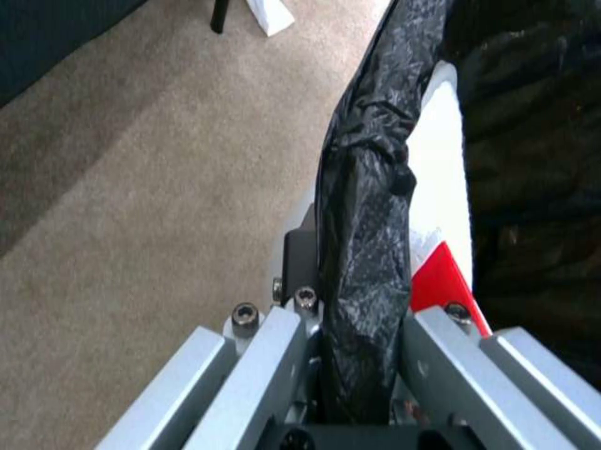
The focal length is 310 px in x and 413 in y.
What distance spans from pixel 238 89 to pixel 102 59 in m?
0.222

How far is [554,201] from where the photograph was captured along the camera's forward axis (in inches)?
8.05

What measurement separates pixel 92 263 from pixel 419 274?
1.339ft

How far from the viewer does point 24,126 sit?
0.409 meters

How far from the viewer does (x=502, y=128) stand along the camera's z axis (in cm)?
19.5

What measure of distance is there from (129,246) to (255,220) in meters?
0.192

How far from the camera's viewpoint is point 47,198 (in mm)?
396

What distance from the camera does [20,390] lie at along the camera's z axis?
0.333 meters

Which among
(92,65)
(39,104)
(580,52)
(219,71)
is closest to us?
(580,52)

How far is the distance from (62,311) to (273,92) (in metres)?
0.453

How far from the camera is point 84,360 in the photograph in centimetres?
36.5

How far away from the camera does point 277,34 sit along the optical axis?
691mm

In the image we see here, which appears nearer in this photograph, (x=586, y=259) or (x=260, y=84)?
(x=586, y=259)

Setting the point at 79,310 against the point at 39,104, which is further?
the point at 39,104

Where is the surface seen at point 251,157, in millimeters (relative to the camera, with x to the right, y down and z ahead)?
(-86, -91, 561)

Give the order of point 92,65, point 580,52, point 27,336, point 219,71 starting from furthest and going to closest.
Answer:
1. point 219,71
2. point 92,65
3. point 27,336
4. point 580,52

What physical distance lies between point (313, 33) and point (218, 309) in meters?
0.556

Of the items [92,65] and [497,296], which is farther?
[92,65]

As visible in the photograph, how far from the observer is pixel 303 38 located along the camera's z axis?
729mm

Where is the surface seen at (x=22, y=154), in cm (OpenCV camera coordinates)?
(-36.2, -6.8, 39.9)

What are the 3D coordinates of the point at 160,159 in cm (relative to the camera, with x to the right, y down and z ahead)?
(-21.8, -7.5, 48.2)

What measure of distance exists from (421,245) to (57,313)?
1.368ft

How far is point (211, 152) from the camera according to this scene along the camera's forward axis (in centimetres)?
52.7
